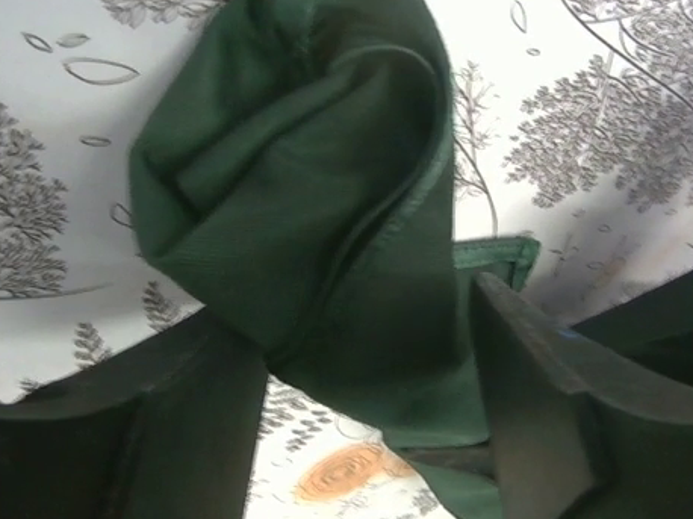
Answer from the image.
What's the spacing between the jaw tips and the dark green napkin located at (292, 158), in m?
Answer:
0.054 m.
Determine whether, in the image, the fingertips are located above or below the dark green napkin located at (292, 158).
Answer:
Below.
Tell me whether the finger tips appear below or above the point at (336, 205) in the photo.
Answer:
Below.
